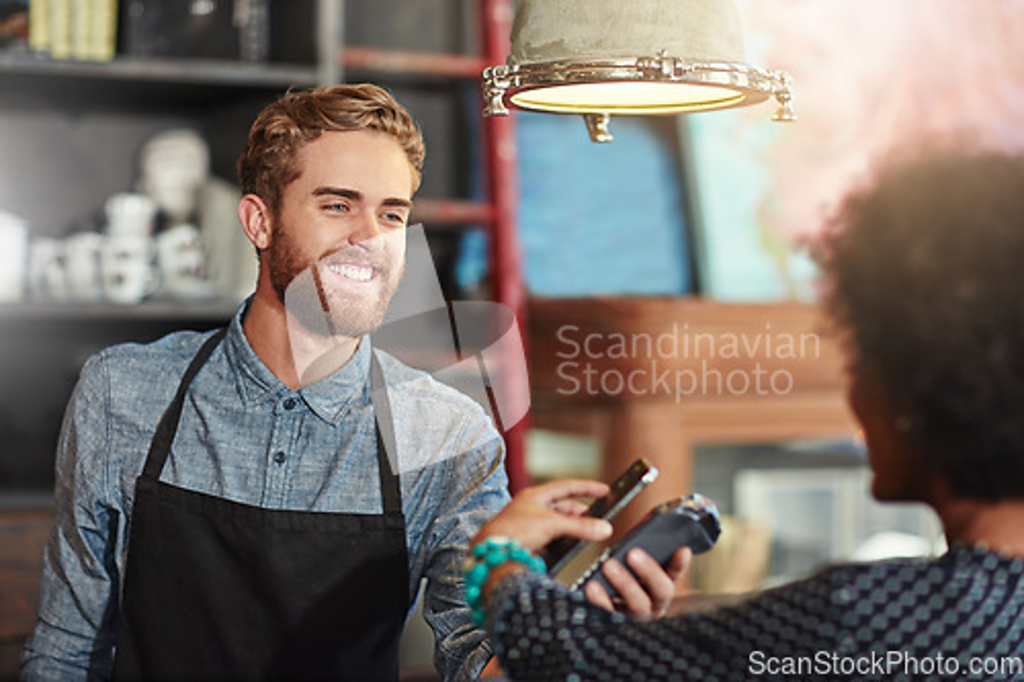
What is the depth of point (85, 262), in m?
2.57
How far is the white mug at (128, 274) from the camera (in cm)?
257.4
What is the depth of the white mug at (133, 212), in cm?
263.1
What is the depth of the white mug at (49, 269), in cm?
256.4
